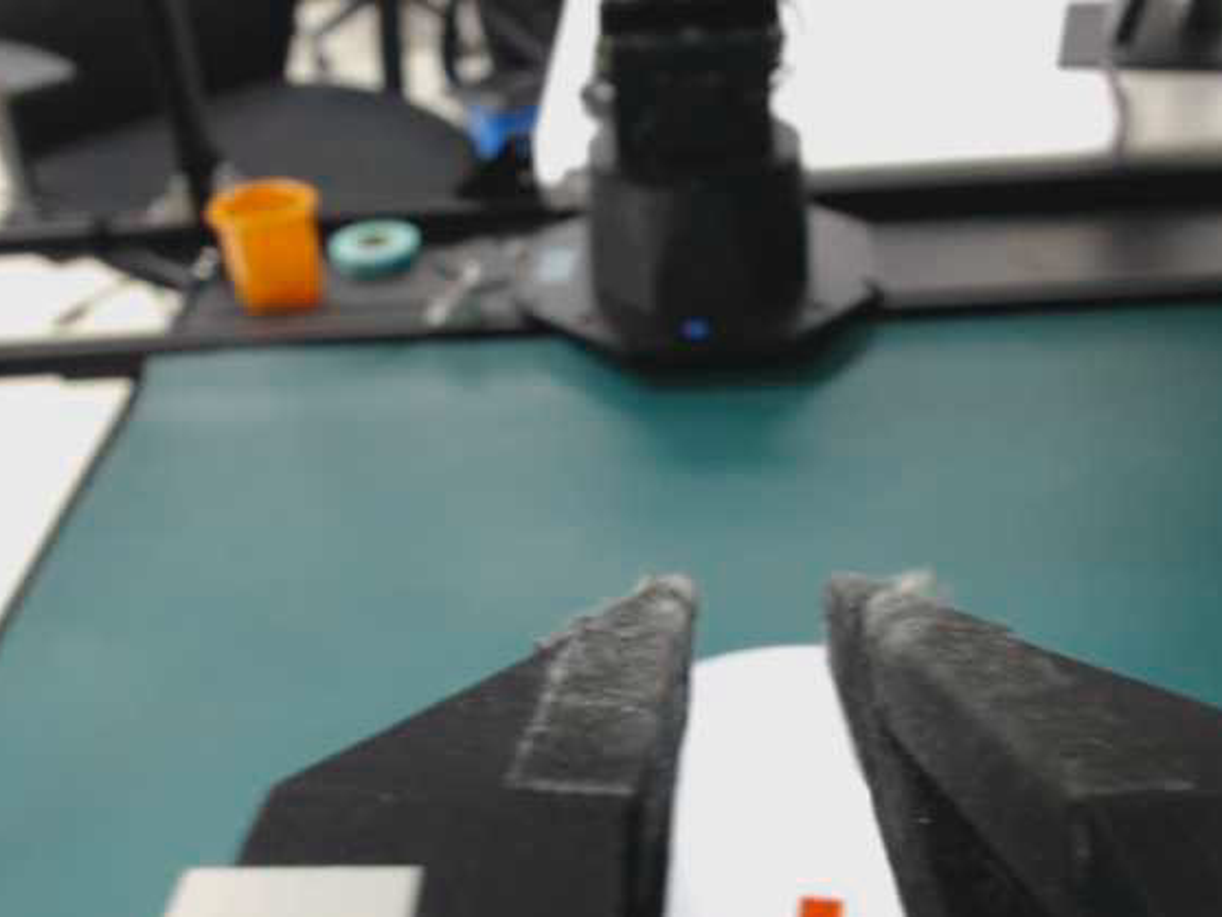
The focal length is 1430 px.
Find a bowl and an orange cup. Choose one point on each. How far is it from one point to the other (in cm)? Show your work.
Bowl: at (766, 768), depth ≈ 46.8 cm
Orange cup: at (268, 244), depth ≈ 79.0 cm
Difference across the image ≈ 34.6 cm
Depth difference = 79.0 - 46.8 = 32.2 cm
Distance = √(difference across the image² + depth difference²) = √(34.6² + 32.2²) = 47.3 cm
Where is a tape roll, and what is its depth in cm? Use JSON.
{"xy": [374, 246], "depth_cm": 86.1}
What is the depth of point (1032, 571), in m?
0.594
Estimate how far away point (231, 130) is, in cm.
162.6
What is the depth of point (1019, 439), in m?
0.675
